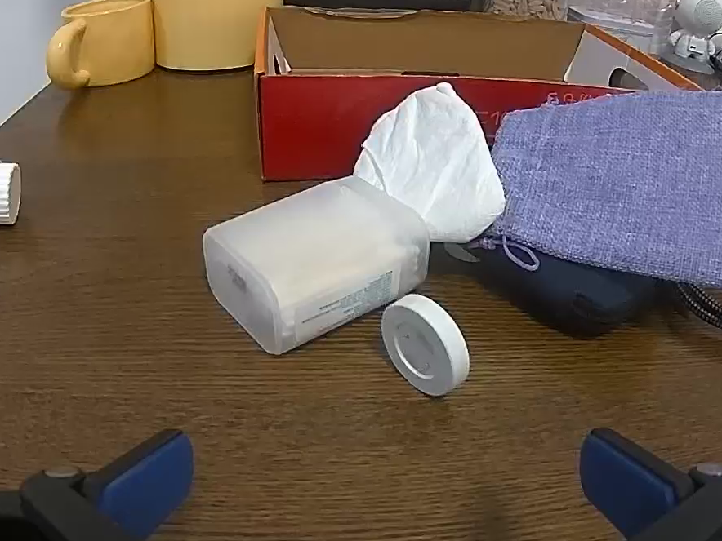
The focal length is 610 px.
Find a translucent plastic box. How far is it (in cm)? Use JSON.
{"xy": [298, 267], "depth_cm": 24.9}
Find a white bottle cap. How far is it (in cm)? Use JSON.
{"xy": [425, 344], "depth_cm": 22.8}
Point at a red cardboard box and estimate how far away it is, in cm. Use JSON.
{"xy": [348, 50], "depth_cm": 55.4}
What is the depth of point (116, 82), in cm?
54.3
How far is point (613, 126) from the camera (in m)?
0.278
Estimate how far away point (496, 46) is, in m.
0.573
